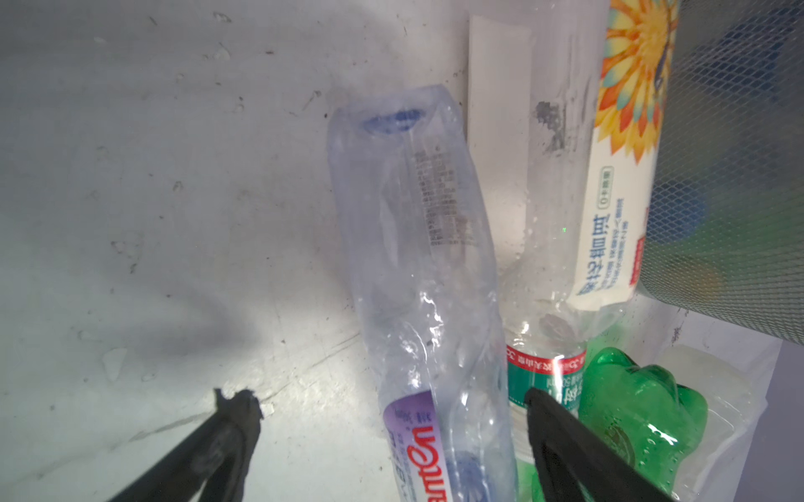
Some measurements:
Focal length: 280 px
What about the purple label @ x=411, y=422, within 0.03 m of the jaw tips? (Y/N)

Y.

